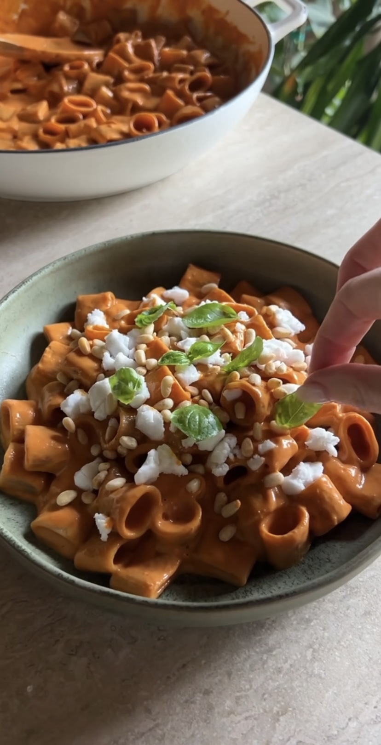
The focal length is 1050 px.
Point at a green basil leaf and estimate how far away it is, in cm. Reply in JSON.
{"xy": [210, 316], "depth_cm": 57.5}
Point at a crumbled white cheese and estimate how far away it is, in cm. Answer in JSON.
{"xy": [159, 465], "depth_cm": 52.2}
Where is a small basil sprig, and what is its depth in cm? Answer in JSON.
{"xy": [192, 354], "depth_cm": 55.4}
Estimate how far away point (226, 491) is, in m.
0.531
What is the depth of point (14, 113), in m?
0.762
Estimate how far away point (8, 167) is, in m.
0.665
